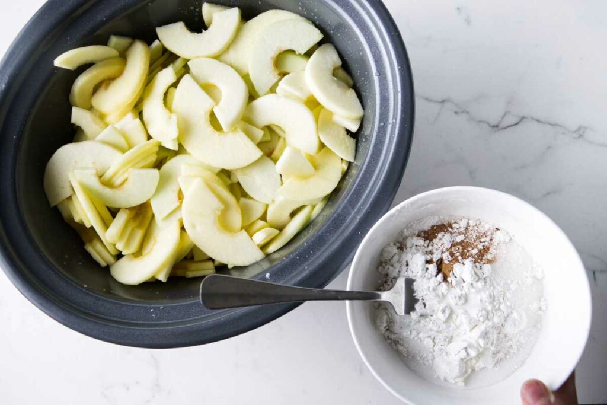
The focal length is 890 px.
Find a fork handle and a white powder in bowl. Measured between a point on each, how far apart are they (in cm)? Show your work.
Fork handle: at (266, 293), depth ≈ 56.3 cm
White powder in bowl: at (462, 301), depth ≈ 57.9 cm
Difference across the image ≈ 12.7 cm
Depth difference = 57.9 - 56.3 = 1.6 cm
Straight-line distance = √(difference across the image² + depth difference²) = √(12.7² + 1.6²) = 12.8 cm
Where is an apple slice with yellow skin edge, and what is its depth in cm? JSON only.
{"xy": [204, 131], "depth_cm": 63.6}
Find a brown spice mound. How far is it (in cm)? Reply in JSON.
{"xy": [461, 244], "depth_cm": 60.6}
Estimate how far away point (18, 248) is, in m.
0.61
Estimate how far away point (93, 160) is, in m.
0.64
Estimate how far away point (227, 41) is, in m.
0.65
